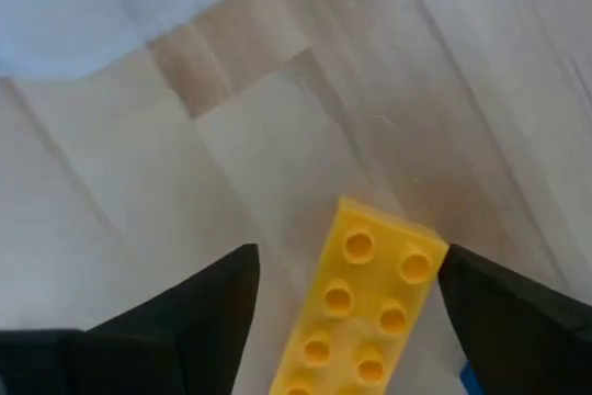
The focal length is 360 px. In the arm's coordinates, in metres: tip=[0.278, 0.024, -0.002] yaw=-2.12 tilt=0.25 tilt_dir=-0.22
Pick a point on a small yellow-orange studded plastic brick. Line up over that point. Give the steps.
Small yellow-orange studded plastic brick: pixel (384, 252)
Going straight down, the gripper lands at: (352, 257)
Error right in the picture ≈ 0.009 m
Error up in the picture ≈ 0.004 m
Picture right, in the arm's axes = (cos(yaw), sin(yaw)) = (cos(-2.12), sin(-2.12)) = (-0.522, -0.853)
Picture up, in the arm's axes = (-sin(yaw), cos(yaw)) = (0.853, -0.522)
Move = error right × picture right + error up × picture up = 0.009 × (-0.522, -0.853) + 0.004 × (0.853, -0.522) = (-0.001, -0.010) m
Target = tip + move = (0.278, 0.024) + (-0.001, -0.010) = (0.277, 0.014) m
Length of the move = √((-0.001)² + (-0.010)²) = 0.010 m
Lined up before moving (within 0.02 m)? 0.010 < 0.02, so yes
